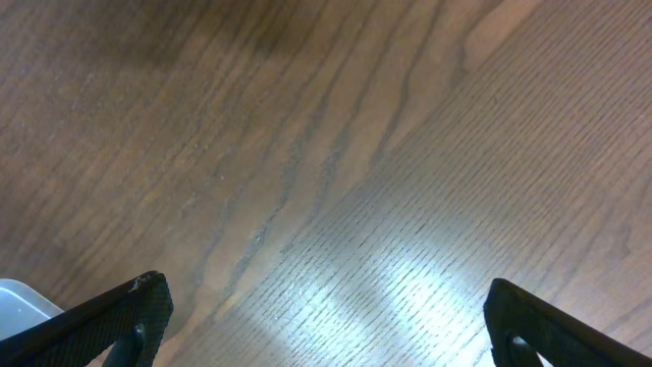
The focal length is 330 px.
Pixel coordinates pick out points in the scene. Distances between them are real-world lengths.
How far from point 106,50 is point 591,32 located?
280mm

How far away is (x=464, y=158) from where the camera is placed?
207 mm

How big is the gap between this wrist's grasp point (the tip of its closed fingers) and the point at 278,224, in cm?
11.5

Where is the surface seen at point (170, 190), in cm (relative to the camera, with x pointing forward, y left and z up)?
(19.6, 9.1, -0.5)

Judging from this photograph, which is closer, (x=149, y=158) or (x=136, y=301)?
(x=136, y=301)

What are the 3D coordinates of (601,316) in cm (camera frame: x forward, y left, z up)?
(24.2, -20.6, -9.9)

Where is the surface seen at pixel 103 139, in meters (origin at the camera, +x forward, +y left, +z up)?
(0.187, 0.125, 0.025)

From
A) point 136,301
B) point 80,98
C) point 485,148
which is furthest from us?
point 485,148

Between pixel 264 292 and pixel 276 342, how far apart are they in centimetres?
3.9

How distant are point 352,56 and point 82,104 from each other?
0.154 m

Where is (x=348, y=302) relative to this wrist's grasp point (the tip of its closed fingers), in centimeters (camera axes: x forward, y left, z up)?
(12.7, -1.8, -4.6)

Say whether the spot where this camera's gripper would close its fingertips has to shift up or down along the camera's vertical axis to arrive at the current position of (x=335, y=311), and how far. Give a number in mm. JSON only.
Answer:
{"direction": "down", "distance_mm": 52}

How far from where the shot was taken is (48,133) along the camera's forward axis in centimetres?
18.4

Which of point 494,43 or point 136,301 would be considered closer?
point 136,301

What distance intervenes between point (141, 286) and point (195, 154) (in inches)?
4.68

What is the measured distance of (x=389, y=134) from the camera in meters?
0.200

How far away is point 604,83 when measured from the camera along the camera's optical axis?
20.4cm

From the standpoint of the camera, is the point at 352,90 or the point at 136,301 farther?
the point at 352,90

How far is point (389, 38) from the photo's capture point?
0.188m

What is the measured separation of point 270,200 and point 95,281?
0.398 ft

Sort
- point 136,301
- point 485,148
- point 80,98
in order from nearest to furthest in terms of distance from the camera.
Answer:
1. point 136,301
2. point 80,98
3. point 485,148

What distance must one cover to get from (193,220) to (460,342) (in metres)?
0.204

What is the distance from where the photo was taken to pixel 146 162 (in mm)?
192

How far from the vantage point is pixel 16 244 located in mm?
195

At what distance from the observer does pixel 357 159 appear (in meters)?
0.201

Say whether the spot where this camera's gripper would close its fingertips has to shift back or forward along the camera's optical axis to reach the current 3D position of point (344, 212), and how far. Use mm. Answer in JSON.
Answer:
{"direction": "forward", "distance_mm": 113}

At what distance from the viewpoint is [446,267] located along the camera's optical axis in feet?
0.729
